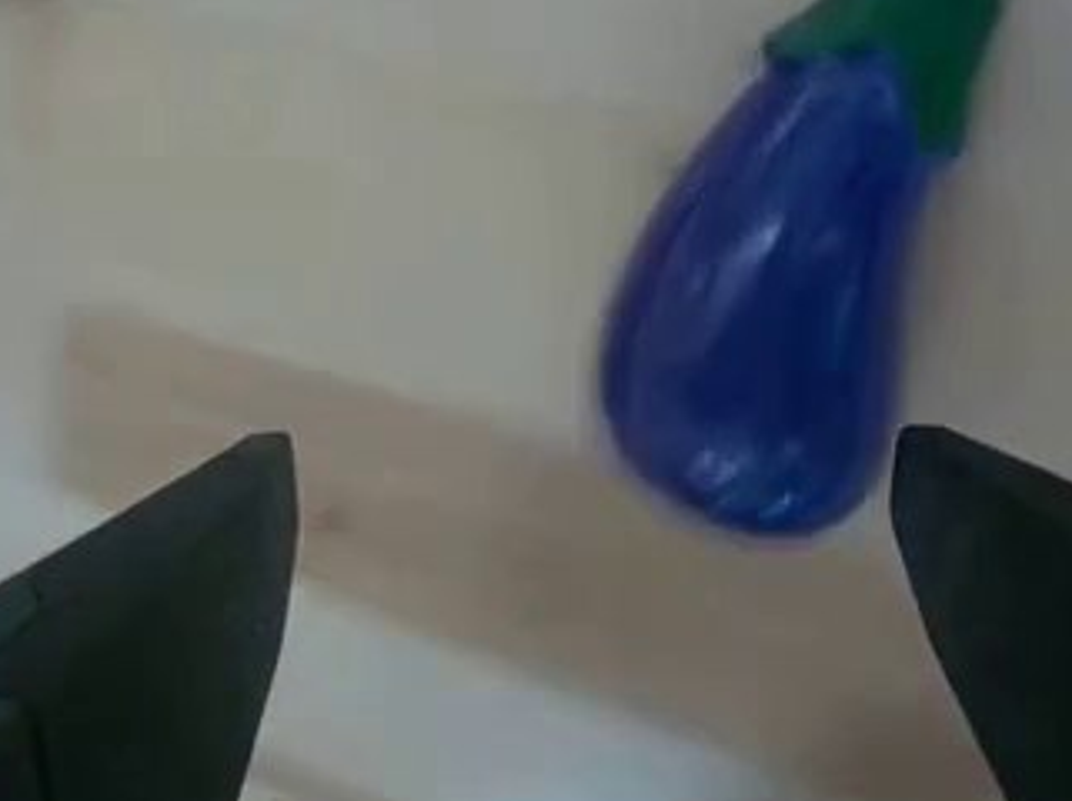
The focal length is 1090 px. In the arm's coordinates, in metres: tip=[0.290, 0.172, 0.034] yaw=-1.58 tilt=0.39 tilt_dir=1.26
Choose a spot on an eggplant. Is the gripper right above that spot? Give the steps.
Eggplant: pixel (779, 295)
Where the gripper would land: (643, 409)
Offset right in the picture ≈ 0.014 m
Offset up in the picture ≈ 0.015 m
Picture right, in the arm's axes = (cos(yaw), sin(yaw)) = (cos(-1.58), sin(-1.58)) = (-0.009, -1.000)
Picture up, in the arm's axes = (-sin(yaw), cos(yaw)) = (1.000, -0.009)
Move = offset right * picture right + offset up * picture up = 0.014 * (-0.009, -1.000) + 0.015 * (1.000, -0.009) = (0.015, -0.014) m
New position = tip + move = (0.290, 0.172) + (0.015, -0.014) = (0.305, 0.158) m
Distance to move = sqrt(0.015^2 + (-0.014)^2) = 0.021 m
Lined up (within 0.02 m)? 0.021 >= 0.02, so no
